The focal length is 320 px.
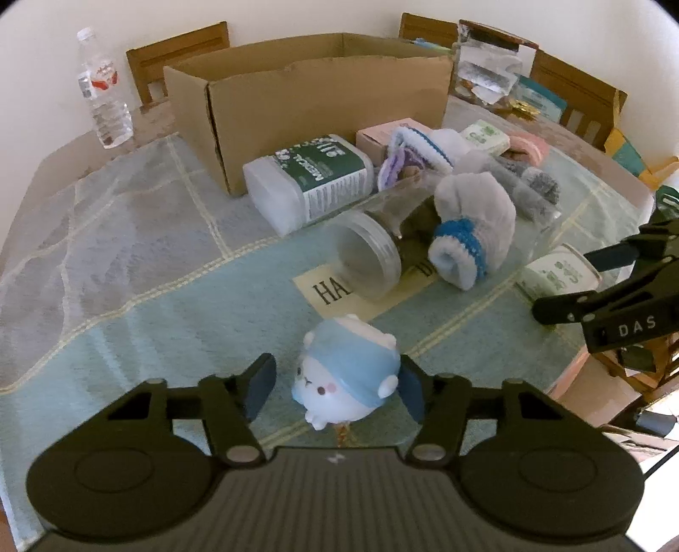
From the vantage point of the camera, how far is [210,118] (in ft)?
0.64

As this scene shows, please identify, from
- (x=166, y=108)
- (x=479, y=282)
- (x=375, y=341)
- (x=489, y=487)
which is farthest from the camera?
(x=166, y=108)

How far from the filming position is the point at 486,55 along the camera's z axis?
0.39 meters

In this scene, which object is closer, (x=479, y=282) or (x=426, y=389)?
(x=426, y=389)

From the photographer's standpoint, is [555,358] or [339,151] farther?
[339,151]

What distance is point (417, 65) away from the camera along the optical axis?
0.26m

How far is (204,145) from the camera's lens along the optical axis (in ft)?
0.80

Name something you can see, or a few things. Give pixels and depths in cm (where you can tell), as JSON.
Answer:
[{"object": "water bottle", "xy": [105, 93]}, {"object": "green label", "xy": [309, 183], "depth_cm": 19.9}, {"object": "open cardboard box", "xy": [305, 102], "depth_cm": 22.4}, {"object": "clear jar", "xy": [374, 254]}]

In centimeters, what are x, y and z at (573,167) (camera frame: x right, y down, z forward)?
(32.3, -16.8, 32.6)

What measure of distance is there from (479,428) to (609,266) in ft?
0.55

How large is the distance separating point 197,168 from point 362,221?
8.74 inches

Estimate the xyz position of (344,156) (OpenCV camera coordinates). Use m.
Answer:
(0.003, -0.096, 0.215)

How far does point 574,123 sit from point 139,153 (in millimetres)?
1220

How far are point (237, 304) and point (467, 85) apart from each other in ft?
1.78

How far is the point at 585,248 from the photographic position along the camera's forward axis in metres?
0.22

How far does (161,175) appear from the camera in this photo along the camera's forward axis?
284 mm

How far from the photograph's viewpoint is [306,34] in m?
0.99

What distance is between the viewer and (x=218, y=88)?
0.581 feet
